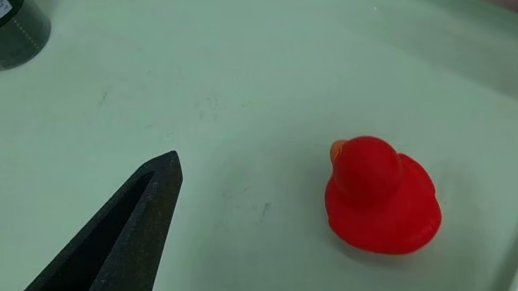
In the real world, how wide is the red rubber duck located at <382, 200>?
46 mm
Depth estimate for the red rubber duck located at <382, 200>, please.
178 mm
